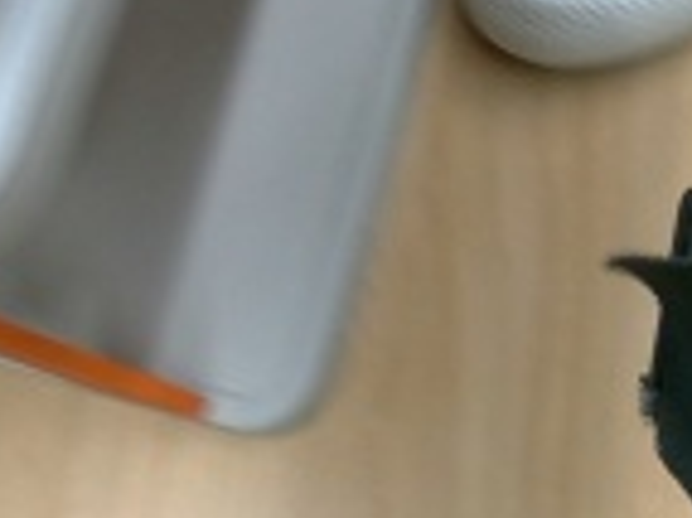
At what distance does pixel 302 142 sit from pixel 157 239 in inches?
2.31

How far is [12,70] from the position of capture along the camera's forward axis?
0.176 metres

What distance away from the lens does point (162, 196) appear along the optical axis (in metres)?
0.356

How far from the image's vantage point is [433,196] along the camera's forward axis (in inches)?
13.17

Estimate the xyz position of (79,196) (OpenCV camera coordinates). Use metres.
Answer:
(-0.095, -0.022, 0.365)

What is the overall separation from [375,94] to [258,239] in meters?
0.060

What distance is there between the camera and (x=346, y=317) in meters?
0.329

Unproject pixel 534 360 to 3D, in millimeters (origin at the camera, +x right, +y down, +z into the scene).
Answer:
(54, 30, 311)

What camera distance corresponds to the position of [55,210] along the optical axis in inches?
14.40

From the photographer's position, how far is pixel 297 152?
0.347 metres

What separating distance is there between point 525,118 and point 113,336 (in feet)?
0.492

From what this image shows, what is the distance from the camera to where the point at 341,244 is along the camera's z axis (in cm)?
33.4

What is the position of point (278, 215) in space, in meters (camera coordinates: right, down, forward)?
(-0.023, -0.014, 0.343)

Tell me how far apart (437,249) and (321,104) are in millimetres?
64

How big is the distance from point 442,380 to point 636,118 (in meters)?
0.097

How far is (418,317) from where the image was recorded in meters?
0.324

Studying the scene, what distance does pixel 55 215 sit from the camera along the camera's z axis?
36.5 cm

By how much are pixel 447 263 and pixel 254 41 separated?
105 mm
